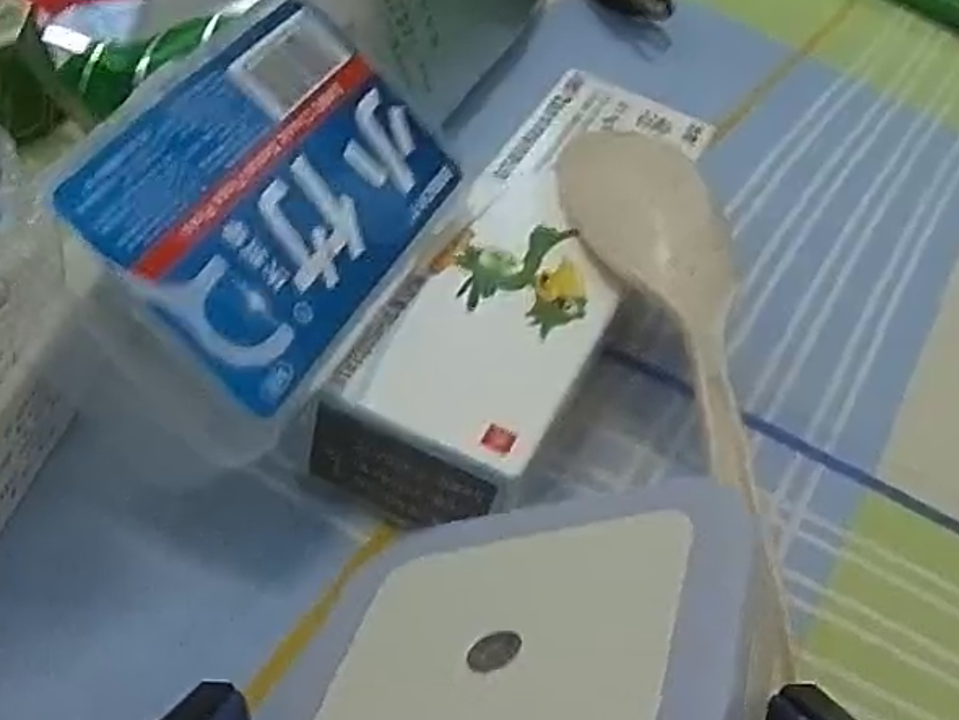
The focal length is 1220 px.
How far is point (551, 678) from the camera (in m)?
0.13
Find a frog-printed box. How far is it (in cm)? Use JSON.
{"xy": [433, 416], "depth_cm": 20.1}
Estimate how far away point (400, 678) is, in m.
0.14
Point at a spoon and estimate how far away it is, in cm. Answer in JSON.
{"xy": [641, 203], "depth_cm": 24.2}
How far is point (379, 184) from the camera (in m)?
0.21
